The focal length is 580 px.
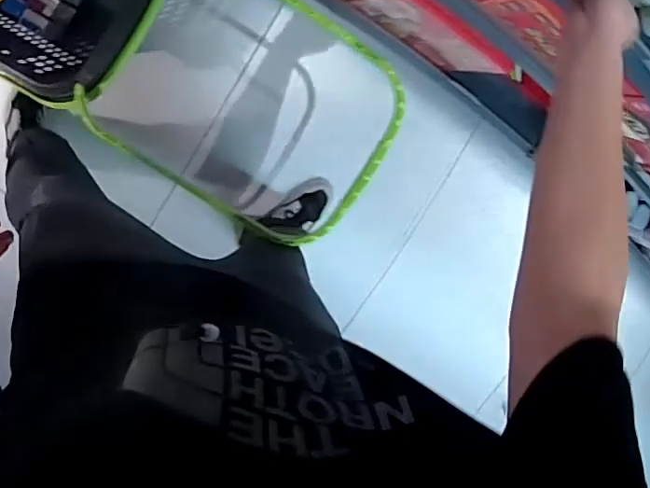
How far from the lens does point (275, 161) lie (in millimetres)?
1342

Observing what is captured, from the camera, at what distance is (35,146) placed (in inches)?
40.02

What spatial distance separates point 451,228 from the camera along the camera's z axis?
153.8 cm

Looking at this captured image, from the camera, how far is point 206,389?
301mm

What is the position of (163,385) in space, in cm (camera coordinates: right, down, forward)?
(-8.4, 7.8, 29.6)

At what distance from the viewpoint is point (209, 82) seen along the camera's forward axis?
1.23 meters

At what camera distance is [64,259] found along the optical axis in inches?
22.66

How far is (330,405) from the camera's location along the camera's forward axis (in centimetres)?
34.5

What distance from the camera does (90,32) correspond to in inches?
43.43

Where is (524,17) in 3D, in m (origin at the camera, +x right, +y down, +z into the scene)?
(0.332, -0.326, 0.808)

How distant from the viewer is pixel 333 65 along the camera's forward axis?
1.31 meters
